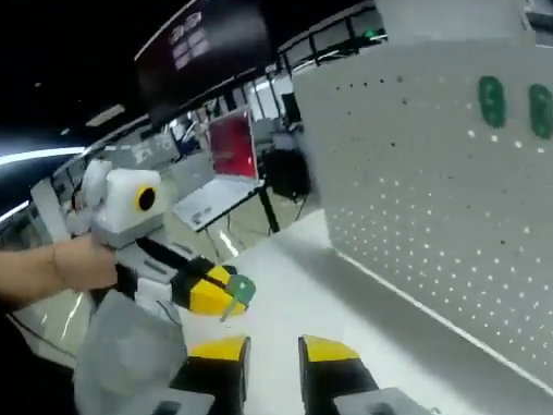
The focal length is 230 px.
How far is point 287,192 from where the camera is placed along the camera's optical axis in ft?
9.088

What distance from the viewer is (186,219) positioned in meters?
0.691

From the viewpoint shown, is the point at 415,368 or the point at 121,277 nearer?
the point at 121,277

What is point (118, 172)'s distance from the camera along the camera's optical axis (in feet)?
0.572

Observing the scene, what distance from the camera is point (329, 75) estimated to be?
0.942 ft

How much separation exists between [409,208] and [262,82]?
5.919 m

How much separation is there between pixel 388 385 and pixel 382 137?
0.327 metres

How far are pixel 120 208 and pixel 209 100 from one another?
23.47 inches

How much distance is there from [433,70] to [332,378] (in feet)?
0.828

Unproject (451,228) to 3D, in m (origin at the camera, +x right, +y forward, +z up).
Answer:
(0.206, 0.213, -0.019)

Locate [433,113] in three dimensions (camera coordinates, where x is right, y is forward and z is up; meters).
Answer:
(0.159, 0.180, 0.099)

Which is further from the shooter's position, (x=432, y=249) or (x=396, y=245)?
(x=396, y=245)

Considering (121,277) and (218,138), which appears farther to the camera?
(218,138)

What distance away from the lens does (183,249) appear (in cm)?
22.0

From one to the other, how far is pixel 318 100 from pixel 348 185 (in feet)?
0.484

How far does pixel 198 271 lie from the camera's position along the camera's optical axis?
0.670 ft

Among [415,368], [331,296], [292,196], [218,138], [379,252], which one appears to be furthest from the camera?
[292,196]

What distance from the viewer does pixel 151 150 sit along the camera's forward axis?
4762 mm

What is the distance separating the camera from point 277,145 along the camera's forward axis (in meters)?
3.117

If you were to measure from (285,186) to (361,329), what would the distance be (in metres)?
2.501

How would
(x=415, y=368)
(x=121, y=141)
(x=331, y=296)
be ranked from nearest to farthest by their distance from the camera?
(x=415, y=368)
(x=331, y=296)
(x=121, y=141)

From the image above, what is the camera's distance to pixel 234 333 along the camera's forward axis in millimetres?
379

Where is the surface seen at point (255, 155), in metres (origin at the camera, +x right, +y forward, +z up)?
(-0.063, 0.687, 0.159)
